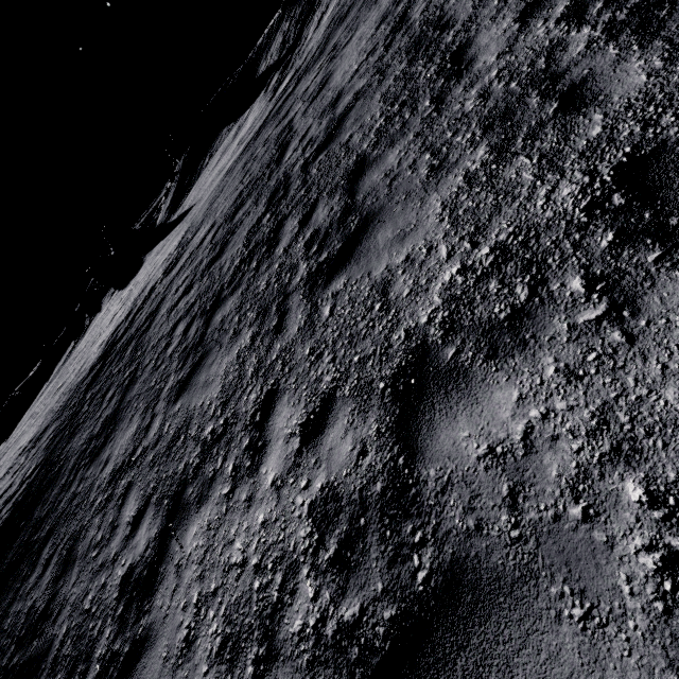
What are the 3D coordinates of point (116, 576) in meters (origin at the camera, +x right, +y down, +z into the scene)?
(-3.41, 3.62, 5.19)

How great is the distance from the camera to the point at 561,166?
291 cm

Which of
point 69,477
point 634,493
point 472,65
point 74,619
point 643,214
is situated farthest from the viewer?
point 69,477

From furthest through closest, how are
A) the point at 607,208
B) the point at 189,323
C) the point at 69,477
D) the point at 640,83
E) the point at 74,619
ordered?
the point at 69,477
the point at 189,323
the point at 74,619
the point at 640,83
the point at 607,208

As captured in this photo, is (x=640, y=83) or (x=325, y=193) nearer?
(x=640, y=83)

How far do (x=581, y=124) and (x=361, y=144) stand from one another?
3.86 meters

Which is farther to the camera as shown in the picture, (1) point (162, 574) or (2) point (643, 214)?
(1) point (162, 574)

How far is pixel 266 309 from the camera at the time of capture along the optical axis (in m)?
5.62

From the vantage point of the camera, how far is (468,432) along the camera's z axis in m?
2.39

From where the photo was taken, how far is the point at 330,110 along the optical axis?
8320mm

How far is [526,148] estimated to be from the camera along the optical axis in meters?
3.28

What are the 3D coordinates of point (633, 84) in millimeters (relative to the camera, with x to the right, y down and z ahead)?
(2419, -2096, 2789)

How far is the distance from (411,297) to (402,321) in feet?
0.92

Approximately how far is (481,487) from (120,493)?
22.8 feet

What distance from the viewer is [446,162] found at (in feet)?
13.3

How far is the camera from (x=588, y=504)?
5.84 ft

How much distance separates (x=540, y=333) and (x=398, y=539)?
68.8 inches

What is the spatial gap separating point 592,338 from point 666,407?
1.74 ft

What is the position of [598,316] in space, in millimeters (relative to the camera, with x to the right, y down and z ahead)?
(1652, -145, 2162)

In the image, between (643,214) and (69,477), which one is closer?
(643,214)

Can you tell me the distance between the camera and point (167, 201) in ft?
128

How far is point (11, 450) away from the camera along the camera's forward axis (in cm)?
1936

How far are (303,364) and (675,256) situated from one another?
3.34 metres
